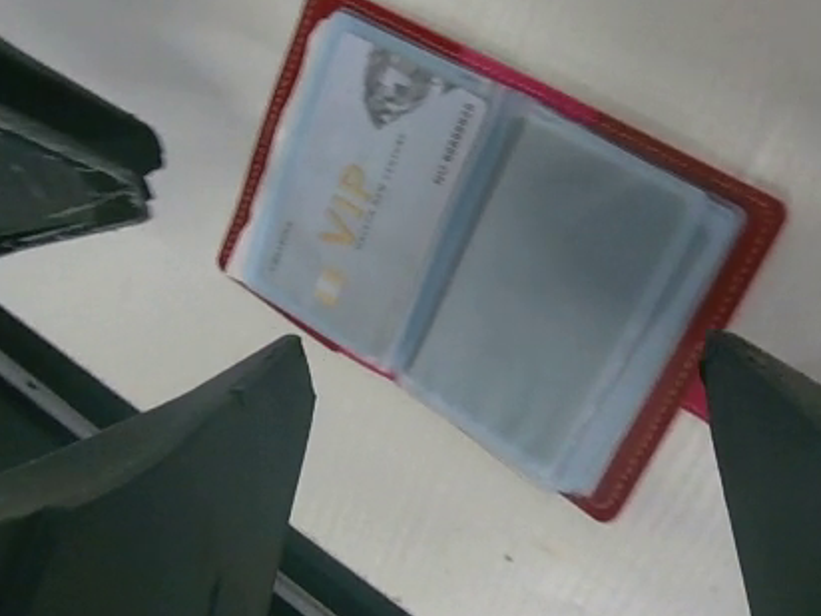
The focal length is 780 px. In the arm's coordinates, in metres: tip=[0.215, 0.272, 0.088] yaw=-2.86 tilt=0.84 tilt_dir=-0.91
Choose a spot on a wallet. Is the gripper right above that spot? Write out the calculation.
Wallet: at (463, 228)
Spot straight below the gripper: (613, 293)
Gap right in the picture ≈ -0.044 m
Gap up in the picture ≈ 0.018 m
Picture right, in the arm's axes = (cos(yaw), sin(yaw)) = (cos(-2.86), sin(-2.86)) = (-0.961, -0.278)
Picture up, in the arm's axes = (-sin(yaw), cos(yaw)) = (0.278, -0.961)
Move = gap right * picture right + gap up * picture up = -0.044 * (-0.961, -0.278) + 0.018 * (0.278, -0.961) = (0.047, -0.005) m
Target = tip + move = (0.215, 0.272) + (0.047, -0.005) = (0.262, 0.267) m
Length of the move = sqrt(0.047^2 + (-0.005)^2) = 0.047 m
Lined up (within 0.02 m)? 0.047 >= 0.02, so no
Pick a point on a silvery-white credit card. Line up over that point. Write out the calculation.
Silvery-white credit card: at (387, 128)
Spot straight below the gripper: (613, 293)
Gap right in the picture ≈ -0.070 m
Gap up in the picture ≈ 0.047 m
Picture right, in the arm's axes = (cos(yaw), sin(yaw)) = (cos(-2.86), sin(-2.86)) = (-0.961, -0.278)
Picture up, in the arm's axes = (-sin(yaw), cos(yaw)) = (0.278, -0.961)
Move = gap right * picture right + gap up * picture up = -0.070 * (-0.961, -0.278) + 0.047 * (0.278, -0.961) = (0.080, -0.026) m
Target = tip + move = (0.215, 0.272) + (0.080, -0.026) = (0.295, 0.246) m
Length of the move = sqrt(0.080^2 + (-0.026)^2) = 0.084 m
Already lined up (within 0.02 m)? 0.084 >= 0.02, so no
